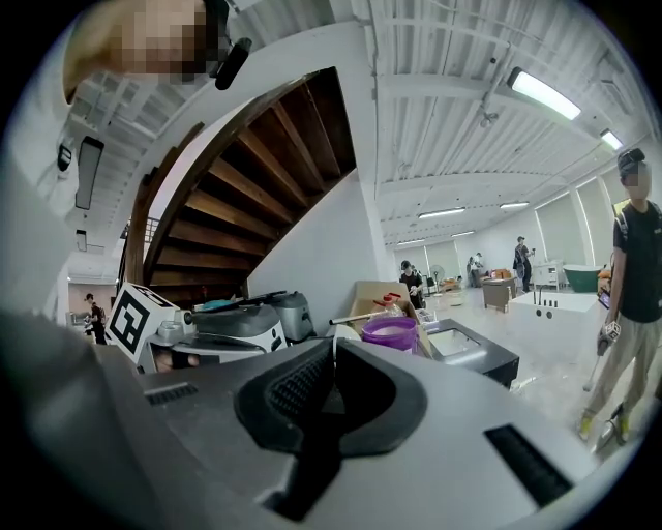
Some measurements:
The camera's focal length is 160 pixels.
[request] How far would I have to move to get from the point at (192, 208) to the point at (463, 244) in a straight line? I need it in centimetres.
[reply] Around 616.9 centimetres.
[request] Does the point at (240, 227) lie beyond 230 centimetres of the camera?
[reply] No.
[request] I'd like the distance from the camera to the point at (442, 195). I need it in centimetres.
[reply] Around 282.6 centimetres.
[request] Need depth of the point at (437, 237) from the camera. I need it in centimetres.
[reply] Around 445.7 centimetres.
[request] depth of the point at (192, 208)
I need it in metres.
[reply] Around 0.831 metres.
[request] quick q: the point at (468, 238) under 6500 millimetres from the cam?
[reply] Yes.
